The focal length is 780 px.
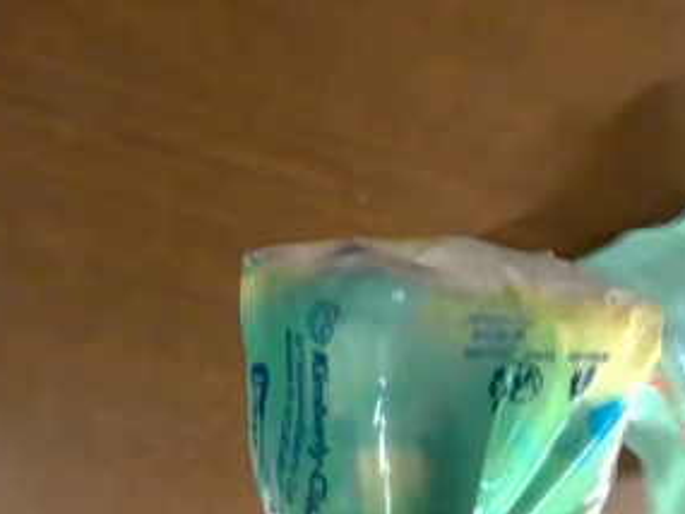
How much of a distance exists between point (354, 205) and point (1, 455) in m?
0.151

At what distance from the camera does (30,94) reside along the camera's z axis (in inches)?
10.44

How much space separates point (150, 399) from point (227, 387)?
0.027m

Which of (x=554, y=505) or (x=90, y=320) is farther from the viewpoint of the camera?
(x=90, y=320)

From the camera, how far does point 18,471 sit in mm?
276

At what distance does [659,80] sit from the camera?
0.257 m

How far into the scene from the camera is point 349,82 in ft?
0.858

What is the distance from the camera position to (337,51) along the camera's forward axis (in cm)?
26.1

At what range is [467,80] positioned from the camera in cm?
26.0

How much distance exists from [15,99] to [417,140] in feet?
0.432

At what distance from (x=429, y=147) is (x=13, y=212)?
0.140 m

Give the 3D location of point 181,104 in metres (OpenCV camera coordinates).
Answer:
(-0.052, -0.049, 0.264)

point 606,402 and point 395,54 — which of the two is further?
point 395,54

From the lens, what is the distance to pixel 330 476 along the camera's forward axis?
0.075 meters

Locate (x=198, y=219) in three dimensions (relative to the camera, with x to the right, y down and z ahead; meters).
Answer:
(-0.048, -0.012, 0.267)

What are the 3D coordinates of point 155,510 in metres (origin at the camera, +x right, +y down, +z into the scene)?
(-0.066, 0.090, 0.275)

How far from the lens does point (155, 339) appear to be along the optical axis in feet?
0.887

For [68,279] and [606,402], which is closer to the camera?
[606,402]

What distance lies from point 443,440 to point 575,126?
8.16 inches

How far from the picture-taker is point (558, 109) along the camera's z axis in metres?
0.260

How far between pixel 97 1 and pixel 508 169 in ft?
0.472
